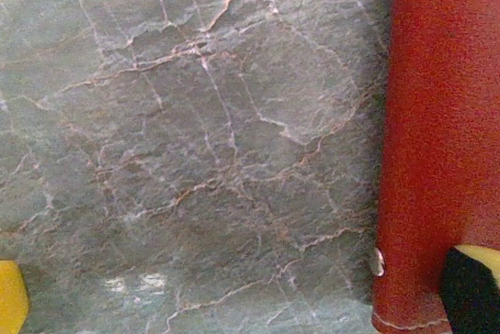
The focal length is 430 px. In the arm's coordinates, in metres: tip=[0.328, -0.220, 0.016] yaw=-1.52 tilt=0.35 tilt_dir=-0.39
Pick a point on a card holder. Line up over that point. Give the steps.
Card holder: pixel (486, 75)
Spot straight below the gripper: (224, 257)
Offset right in the picture ≈ 0.051 m
Offset up in the picture ≈ 0.041 m
Picture right, in the arm's axes = (cos(yaw), sin(yaw)) = (cos(-1.52), sin(-1.52)) = (0.051, -0.999)
Picture up, in the arm's axes = (-sin(yaw), cos(yaw)) = (0.999, 0.051)
Move = offset right × picture right + offset up × picture up = 0.051 × (0.051, -0.999) + 0.041 × (0.999, 0.051) = (0.044, -0.049) m
New position = tip + move = (0.328, -0.220) + (0.044, -0.049) = (0.372, -0.269) m
Length of the move = √(0.044² + (-0.049)²) = 0.066 m
Lined up to begin with (within 0.02 m)? 0.066 ≥ 0.02, so no
